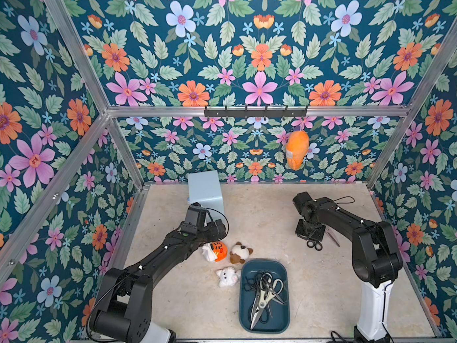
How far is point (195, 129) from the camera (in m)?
1.04
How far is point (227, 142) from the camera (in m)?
1.09
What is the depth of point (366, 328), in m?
0.64
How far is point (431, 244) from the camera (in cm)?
88.1
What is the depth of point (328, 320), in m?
0.83
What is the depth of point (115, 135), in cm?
101.8
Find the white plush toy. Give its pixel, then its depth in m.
(228, 277), 0.879 m
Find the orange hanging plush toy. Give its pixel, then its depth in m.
(297, 142), 0.985 m
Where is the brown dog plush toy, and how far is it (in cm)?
(239, 253), 94.6 cm
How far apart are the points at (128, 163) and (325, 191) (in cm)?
97.7
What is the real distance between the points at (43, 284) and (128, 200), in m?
0.55
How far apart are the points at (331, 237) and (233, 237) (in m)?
0.41
